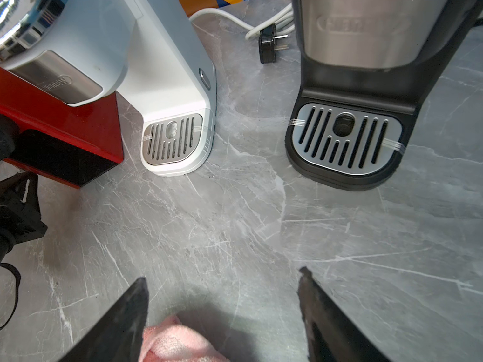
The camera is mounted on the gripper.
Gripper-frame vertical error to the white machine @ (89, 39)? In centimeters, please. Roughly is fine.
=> 10 up
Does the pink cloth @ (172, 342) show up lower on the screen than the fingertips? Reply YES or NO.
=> YES
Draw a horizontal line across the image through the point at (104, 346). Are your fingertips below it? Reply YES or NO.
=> NO
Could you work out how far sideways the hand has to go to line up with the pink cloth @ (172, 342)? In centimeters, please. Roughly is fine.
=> 5 to the left
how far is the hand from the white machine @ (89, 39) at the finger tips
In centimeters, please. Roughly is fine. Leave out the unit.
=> 19
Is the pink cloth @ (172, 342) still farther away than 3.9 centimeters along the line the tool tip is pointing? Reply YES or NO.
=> YES
